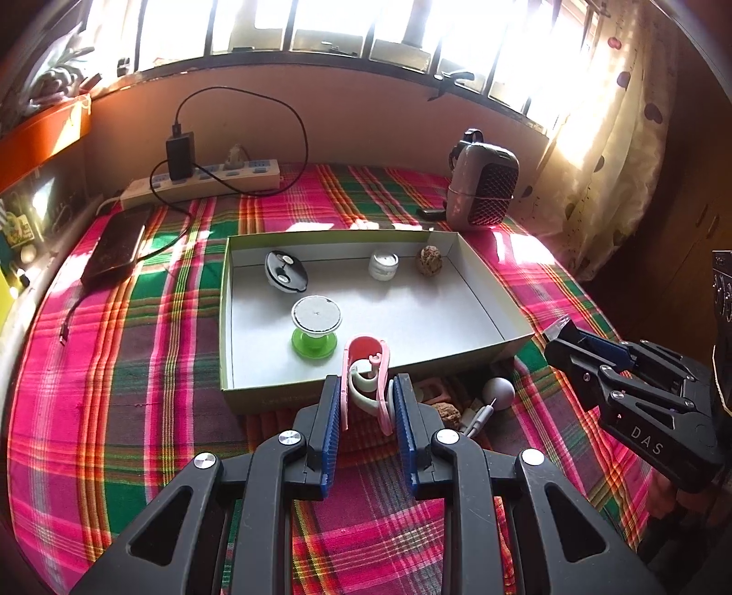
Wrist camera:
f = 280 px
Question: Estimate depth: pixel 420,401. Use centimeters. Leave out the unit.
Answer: 16.8

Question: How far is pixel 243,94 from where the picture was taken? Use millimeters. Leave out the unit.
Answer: 335

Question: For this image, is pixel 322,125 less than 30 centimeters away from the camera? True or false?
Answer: False

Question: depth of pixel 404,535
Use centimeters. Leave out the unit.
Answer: 12.5

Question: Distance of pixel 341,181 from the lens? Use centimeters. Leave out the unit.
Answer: 42.9

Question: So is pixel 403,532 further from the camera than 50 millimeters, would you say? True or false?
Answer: True

